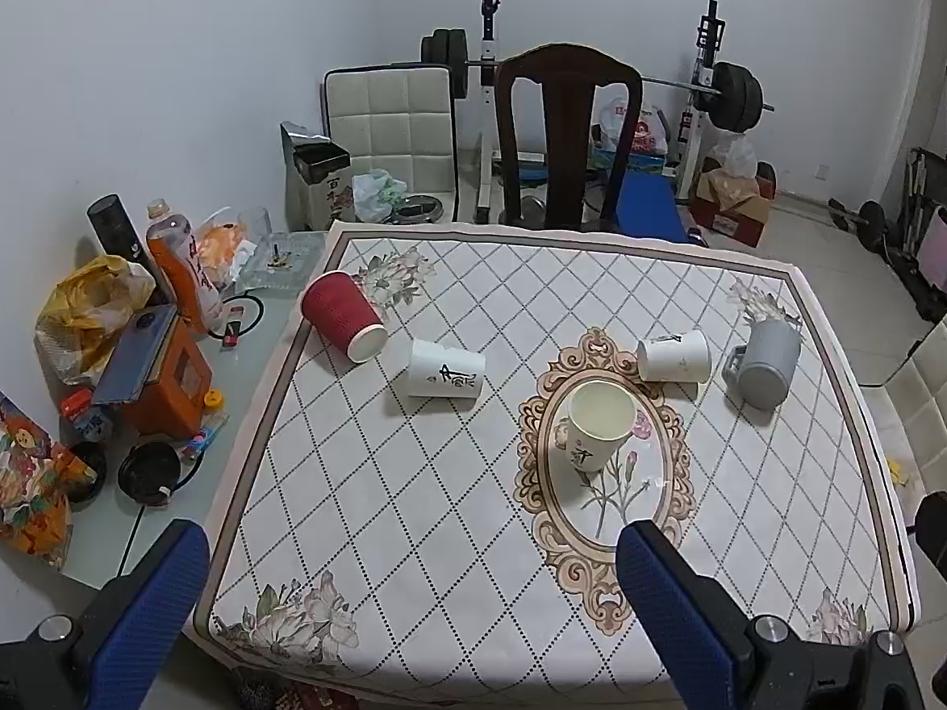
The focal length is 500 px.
Prompt: If the grey handled mug and the plain white paper cup @ (439, 371) exchange spots in this image, where does the plain white paper cup @ (439, 371) sit relative to the grey handled mug, right or left? Return JSON.
Response: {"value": "right"}

Prompt: After a quarter turn clockwise, is the ribbed red paper cup @ (335, 306) below or above the grey handled mug? Return JSON.
Response: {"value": "above"}

